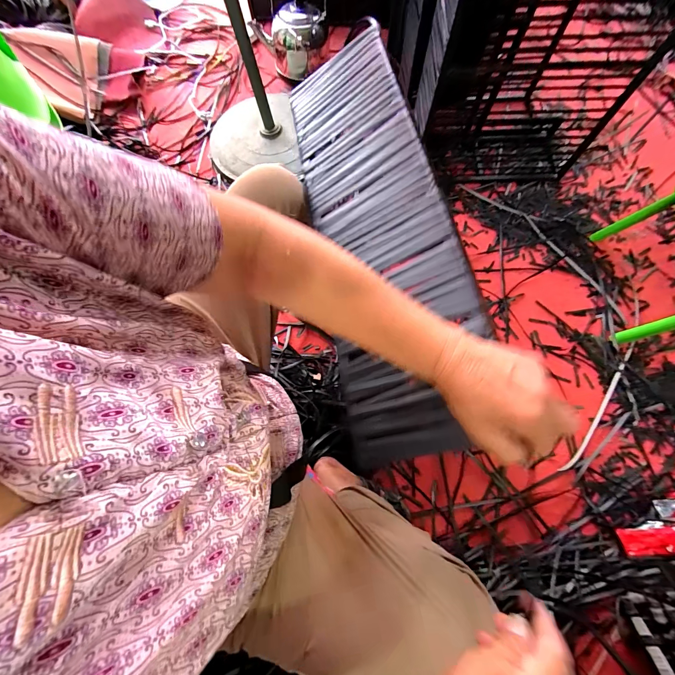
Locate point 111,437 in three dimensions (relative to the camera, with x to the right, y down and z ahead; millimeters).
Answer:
(-120, 53, 169)

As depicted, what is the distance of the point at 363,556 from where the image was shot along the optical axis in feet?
1.265

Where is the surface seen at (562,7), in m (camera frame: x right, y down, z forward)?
(0.547, -0.800, 0.771)

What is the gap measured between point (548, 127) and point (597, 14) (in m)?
0.278

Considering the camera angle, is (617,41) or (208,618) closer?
(208,618)

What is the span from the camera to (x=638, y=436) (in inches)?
32.22

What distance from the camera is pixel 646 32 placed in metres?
0.743

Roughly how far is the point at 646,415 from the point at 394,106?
0.975m

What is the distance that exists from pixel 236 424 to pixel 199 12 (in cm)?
207.0

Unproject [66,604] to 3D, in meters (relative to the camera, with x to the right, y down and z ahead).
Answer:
(-0.115, 0.114, 0.135)

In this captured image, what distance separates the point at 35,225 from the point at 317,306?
19.8 cm

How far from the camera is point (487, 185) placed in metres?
1.071

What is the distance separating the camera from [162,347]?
24.5cm

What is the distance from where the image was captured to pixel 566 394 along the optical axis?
0.853 meters

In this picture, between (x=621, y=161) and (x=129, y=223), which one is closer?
(x=129, y=223)

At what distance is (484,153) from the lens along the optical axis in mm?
1060

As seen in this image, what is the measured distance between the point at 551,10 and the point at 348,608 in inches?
50.50

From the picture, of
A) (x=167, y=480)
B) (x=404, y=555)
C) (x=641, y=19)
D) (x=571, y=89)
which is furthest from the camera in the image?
(x=571, y=89)

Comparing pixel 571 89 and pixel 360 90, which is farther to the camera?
pixel 571 89

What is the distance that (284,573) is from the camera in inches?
15.02

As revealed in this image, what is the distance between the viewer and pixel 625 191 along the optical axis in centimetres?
107.4

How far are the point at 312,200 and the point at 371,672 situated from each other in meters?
0.604

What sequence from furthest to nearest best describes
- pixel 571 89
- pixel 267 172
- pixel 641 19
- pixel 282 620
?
1. pixel 571 89
2. pixel 641 19
3. pixel 267 172
4. pixel 282 620
